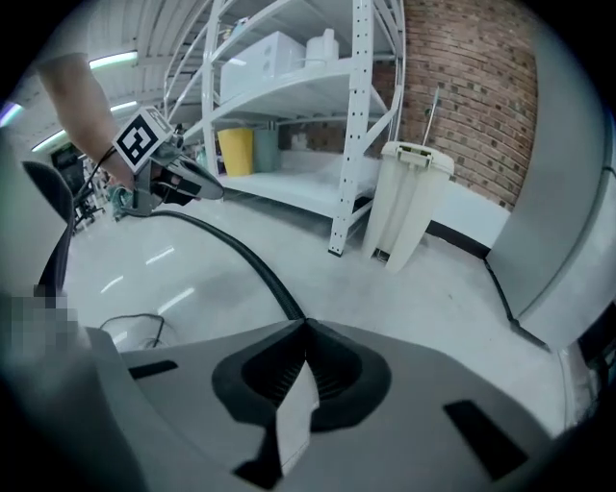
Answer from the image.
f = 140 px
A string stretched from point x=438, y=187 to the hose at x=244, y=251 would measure 63.1 centimetres.
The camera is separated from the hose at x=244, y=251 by 50.7 centimetres.
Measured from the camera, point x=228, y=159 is 75.0 centimetres away.
